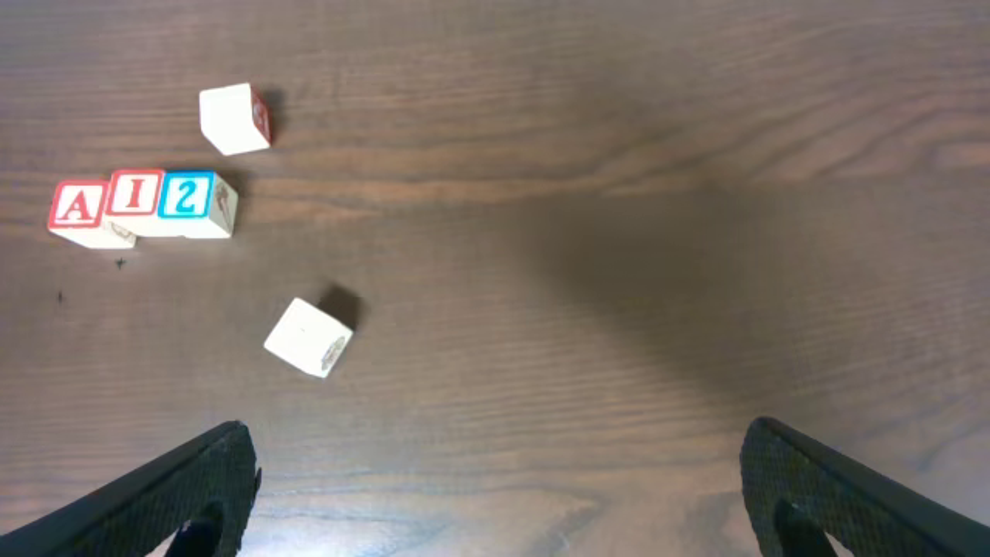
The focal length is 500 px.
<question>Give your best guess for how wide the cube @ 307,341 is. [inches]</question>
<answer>1.5 in.</answer>
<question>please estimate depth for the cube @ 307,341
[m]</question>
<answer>0.262 m.</answer>
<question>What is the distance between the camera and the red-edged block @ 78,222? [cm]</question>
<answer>27.9 cm.</answer>
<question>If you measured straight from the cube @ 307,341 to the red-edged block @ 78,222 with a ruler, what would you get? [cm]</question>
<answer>15.1 cm.</answer>
